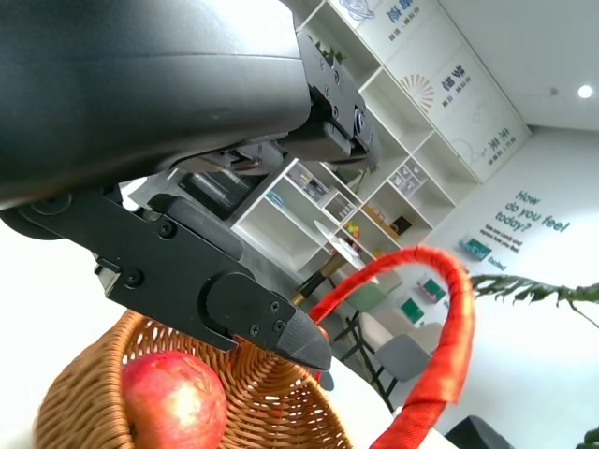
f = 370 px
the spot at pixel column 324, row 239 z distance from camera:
3.59 m
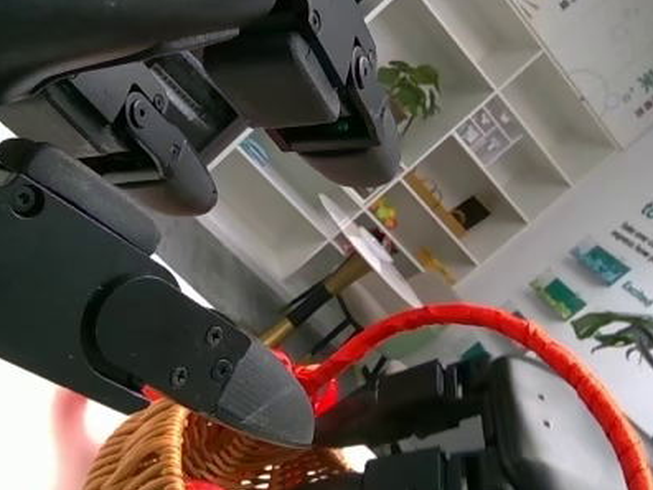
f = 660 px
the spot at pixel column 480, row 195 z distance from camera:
3.95 m
